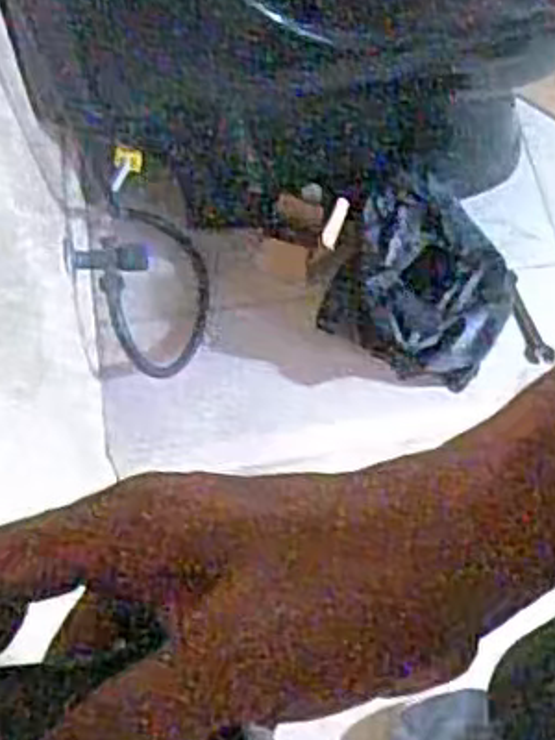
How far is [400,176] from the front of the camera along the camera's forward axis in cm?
135.1

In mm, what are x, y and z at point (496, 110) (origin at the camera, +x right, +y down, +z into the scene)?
(279, -333, 1399)

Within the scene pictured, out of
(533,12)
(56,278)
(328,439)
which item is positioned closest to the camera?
(533,12)

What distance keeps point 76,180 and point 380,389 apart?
0.425m

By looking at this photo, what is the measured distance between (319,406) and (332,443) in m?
0.053

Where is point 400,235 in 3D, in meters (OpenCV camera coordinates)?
(0.148, -0.162, 1.342)

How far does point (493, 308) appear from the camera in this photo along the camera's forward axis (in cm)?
131.6

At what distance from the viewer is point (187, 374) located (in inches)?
52.02

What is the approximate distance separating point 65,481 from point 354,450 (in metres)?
0.338

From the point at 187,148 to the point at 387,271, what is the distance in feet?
0.869

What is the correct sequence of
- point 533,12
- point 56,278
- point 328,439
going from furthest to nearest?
point 328,439 → point 56,278 → point 533,12

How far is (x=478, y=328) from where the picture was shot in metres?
1.288

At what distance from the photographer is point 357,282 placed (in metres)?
1.271

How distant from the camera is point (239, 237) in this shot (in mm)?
1347

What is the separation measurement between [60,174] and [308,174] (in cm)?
28.2

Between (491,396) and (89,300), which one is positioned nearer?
(89,300)

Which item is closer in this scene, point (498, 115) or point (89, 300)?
point (89, 300)

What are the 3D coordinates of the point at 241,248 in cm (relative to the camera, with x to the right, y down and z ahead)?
(-4.2, -14.3, 132.7)

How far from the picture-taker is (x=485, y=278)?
134.7 cm

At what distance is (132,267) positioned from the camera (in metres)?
1.244

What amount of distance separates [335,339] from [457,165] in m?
0.282

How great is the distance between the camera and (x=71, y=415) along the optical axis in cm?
131.4
